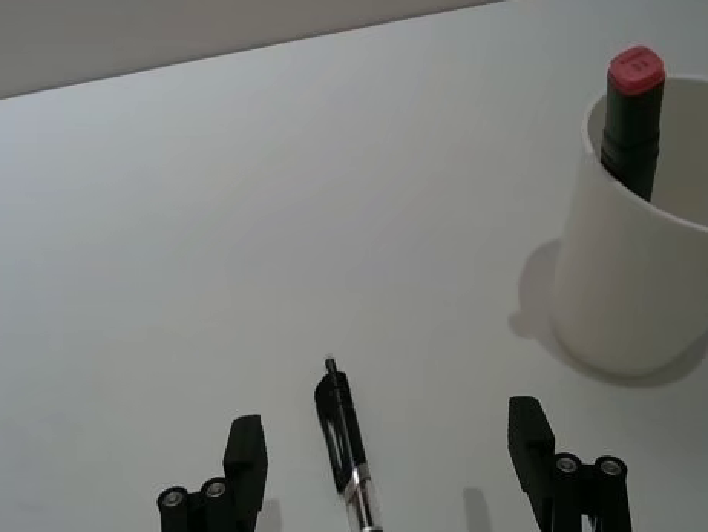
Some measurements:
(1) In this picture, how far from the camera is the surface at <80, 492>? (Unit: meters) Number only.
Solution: 0.250
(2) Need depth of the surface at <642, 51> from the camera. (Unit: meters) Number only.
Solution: 0.167
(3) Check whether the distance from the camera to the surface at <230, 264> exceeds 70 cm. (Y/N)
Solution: N
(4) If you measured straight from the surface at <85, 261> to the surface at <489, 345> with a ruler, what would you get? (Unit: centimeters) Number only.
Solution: 21.1
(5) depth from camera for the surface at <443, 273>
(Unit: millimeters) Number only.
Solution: 317
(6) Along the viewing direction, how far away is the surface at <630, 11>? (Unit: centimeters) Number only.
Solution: 48.0
